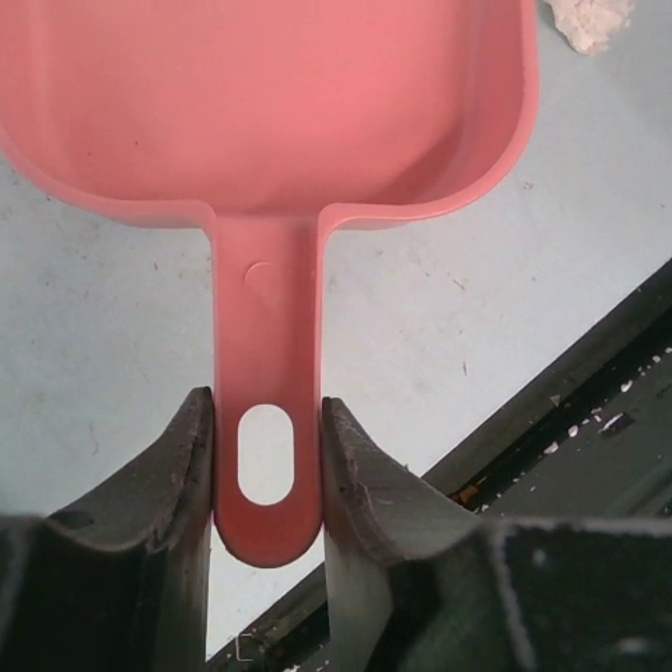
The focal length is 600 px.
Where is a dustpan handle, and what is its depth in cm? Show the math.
Position in the image: (266, 251)
Edge pixels: (265, 219), (265, 566)
Apparent span = 566 - 219 = 347 px
Physical span ~ 7.8 cm
Distance = focal length * physical span / apparent span = 600 * 7.8 / 347 = 13.5 cm
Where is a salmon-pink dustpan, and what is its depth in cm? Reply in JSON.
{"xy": [266, 122], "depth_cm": 17.0}
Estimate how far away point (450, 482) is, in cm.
29.1
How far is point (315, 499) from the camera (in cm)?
13.0
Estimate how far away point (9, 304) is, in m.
0.288
